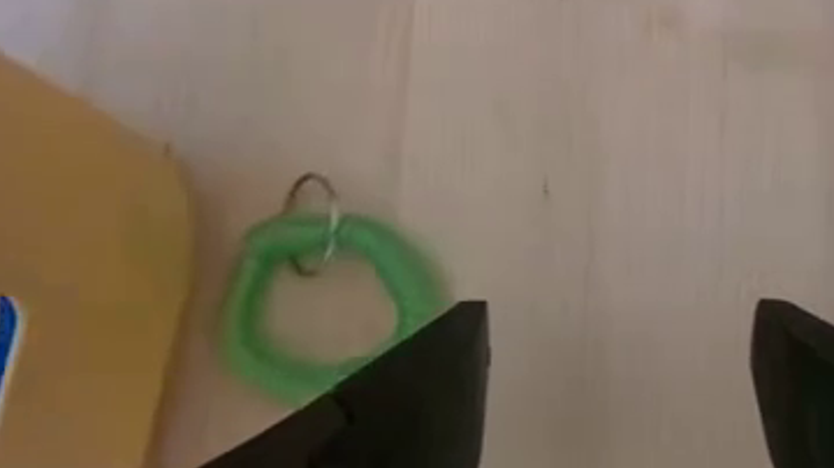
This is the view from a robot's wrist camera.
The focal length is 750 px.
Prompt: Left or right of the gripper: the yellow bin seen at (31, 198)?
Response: left

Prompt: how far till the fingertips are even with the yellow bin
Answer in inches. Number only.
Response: 1.3

